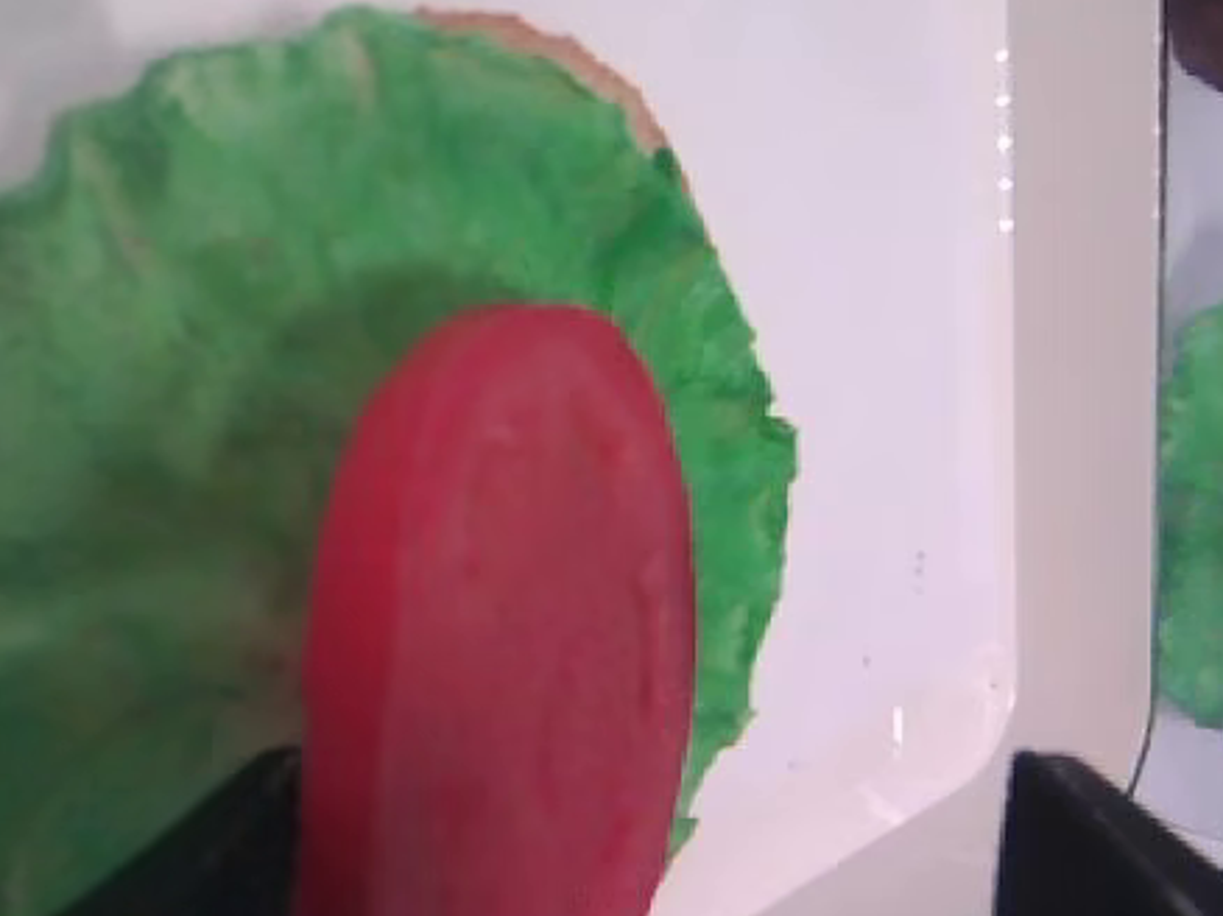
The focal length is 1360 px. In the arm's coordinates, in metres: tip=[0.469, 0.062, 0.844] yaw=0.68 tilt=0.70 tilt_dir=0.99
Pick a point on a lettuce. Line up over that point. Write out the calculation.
Lettuce: pixel (43, 607)
Spot straight below the gripper: (595, 765)
Offset right in the picture ≈ -0.039 m
Offset up in the picture ≈ 0.015 m
Picture right, in the arm's axes = (cos(yaw), sin(yaw)) = (cos(0.68), sin(0.68)) = (0.778, 0.629)
Picture up, in the arm's axes = (-sin(yaw), cos(yaw)) = (-0.629, 0.778)
Move = offset right · picture right + offset up · picture up = -0.039 · (0.778, 0.629) + 0.015 · (-0.629, 0.778) = (-0.040, -0.013) m
New position = tip + move = (0.469, 0.062) + (-0.040, -0.013) = (0.429, 0.049) m
Length of the move = √((-0.040)² + (-0.013)²) = 0.042 m
Lined up already (within 0.02 m)? 0.042 ≥ 0.02, so no
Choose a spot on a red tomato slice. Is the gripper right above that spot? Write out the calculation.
Red tomato slice: pixel (498, 721)
Spot straight below the gripper: (595, 765)
Offset right in the picture ≈ -0.014 m
Offset up in the picture ≈ 0.009 m
Picture right, in the arm's axes = (cos(yaw), sin(yaw)) = (cos(0.68), sin(0.68)) = (0.778, 0.629)
Picture up, in the arm's axes = (-sin(yaw), cos(yaw)) = (-0.629, 0.778)
Move = offset right · picture right + offset up · picture up = -0.014 · (0.778, 0.629) + 0.009 · (-0.629, 0.778) = (-0.017, -0.002) m
New position = tip + move = (0.469, 0.062) + (-0.017, -0.002) = (0.452, 0.060) m
Length of the move = √((-0.017)² + (-0.002)²) = 0.017 m
Lined up (within 0.02 m)? 0.017 < 0.02, so yes
